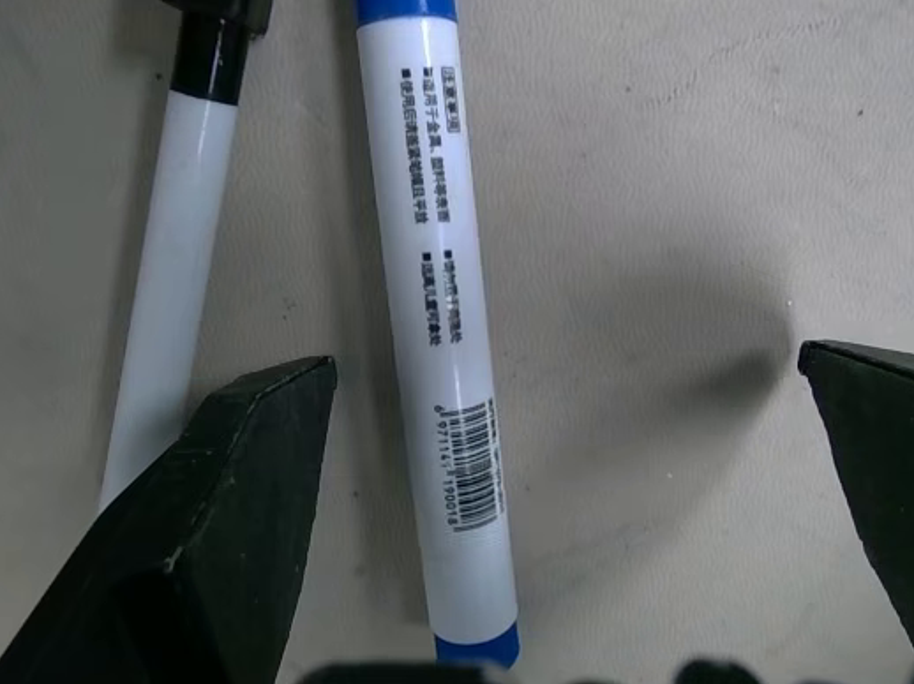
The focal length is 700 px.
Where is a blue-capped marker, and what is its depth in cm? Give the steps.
Position in the image: (431, 249)
Opposite edges: (384, 273), (481, 263)
Size in the image = √((481 − 384)² + (273 − 263)²) = 98 px
Actual size ≈ 1.3 cm
Depth = focal length × actual size / size in the image = 700 × 1.3 / 98 = 9.3 cm
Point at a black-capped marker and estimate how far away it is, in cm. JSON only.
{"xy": [184, 207], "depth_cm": 9.1}
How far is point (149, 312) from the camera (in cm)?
9.4
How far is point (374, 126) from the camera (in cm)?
9.2
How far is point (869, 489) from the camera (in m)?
0.086
